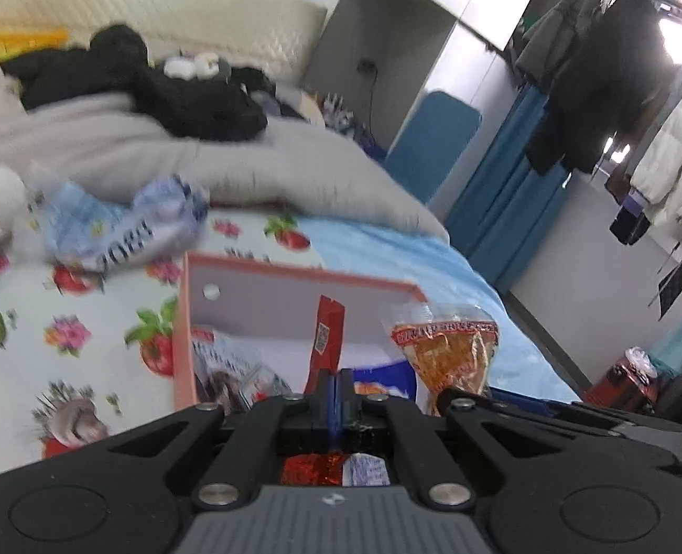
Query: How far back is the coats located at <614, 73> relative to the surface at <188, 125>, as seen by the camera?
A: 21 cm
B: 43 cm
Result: A
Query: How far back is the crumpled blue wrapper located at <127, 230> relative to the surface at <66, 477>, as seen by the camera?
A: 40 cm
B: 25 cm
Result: A
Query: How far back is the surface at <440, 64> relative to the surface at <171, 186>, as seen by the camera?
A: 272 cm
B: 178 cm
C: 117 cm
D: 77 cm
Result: C
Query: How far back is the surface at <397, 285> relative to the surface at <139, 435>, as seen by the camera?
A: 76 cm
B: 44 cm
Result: B
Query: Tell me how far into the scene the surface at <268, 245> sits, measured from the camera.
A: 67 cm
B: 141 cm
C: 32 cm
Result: A
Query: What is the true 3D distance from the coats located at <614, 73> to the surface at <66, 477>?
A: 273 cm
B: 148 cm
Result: B
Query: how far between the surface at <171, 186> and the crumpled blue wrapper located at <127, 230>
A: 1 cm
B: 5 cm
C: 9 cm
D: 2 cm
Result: C
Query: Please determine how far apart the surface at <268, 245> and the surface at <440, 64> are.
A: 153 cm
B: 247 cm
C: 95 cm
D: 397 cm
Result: A
